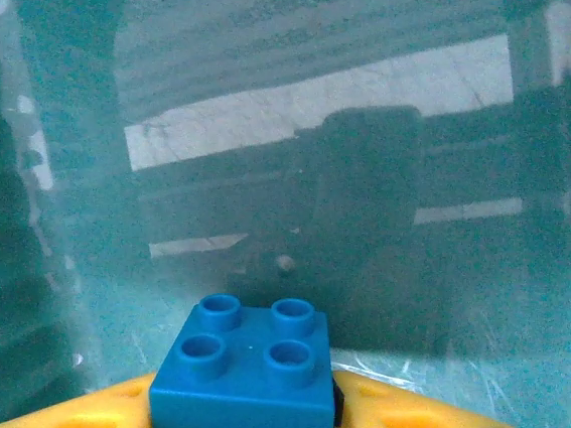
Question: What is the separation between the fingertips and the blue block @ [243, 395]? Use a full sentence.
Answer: From the fingertips, the distance to the blue block @ [243, 395] comes to 2.7 cm.

